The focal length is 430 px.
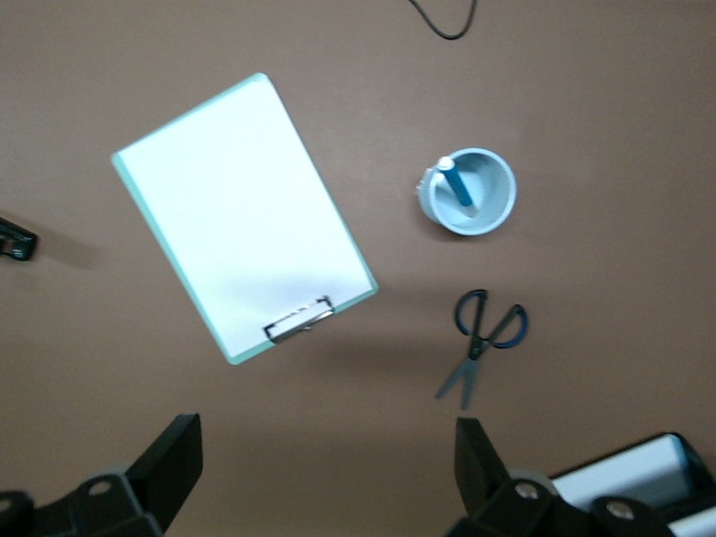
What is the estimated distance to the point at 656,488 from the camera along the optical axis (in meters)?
0.575

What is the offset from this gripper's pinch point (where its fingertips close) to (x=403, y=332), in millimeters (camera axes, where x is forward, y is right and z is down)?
(404, 67, 22)

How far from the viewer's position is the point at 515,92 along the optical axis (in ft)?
1.732

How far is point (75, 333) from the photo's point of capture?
0.572 metres

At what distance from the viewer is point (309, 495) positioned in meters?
0.599

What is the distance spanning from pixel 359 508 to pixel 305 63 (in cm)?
59.4

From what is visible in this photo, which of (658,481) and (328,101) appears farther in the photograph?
(658,481)

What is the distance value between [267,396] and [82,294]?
279mm

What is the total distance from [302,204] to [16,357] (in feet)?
1.443

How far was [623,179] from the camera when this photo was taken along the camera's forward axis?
1.773ft

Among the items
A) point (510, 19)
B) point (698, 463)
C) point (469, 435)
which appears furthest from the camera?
point (698, 463)

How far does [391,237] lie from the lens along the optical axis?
55.2cm

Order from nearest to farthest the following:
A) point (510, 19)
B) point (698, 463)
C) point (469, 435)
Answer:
1. point (469, 435)
2. point (510, 19)
3. point (698, 463)

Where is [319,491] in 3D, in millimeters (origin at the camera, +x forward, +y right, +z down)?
(599, -57, 308)

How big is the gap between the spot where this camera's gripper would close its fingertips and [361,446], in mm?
463

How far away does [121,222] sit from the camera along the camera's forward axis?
553mm

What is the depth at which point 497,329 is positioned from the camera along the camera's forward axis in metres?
0.564

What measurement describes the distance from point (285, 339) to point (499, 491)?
485 millimetres

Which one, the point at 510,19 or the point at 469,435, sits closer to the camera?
the point at 469,435

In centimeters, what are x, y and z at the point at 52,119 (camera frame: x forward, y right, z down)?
(53.7, -38.7, -19.0)

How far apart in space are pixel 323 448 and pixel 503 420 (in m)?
0.247

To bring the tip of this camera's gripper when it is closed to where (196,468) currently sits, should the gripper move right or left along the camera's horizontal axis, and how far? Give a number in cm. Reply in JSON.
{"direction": "left", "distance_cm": 4.5}

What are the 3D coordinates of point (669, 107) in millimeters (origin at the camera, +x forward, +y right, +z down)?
(529, 381, -201)

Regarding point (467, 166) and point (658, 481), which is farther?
point (658, 481)

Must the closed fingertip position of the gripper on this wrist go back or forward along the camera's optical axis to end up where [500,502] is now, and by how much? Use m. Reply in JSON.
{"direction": "back", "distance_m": 0.064}

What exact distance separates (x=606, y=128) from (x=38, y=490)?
0.900 m

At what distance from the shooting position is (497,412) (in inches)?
22.89
